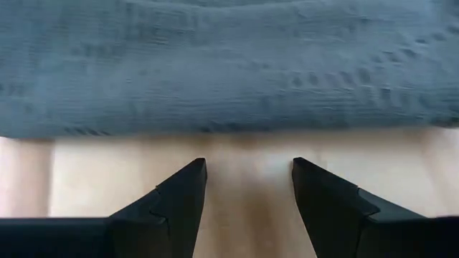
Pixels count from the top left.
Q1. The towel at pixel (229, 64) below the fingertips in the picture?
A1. no

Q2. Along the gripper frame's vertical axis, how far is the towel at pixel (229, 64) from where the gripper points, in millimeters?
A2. up: 45mm

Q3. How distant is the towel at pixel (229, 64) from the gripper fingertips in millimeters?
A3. 53mm

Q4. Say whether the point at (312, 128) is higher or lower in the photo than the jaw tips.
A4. higher

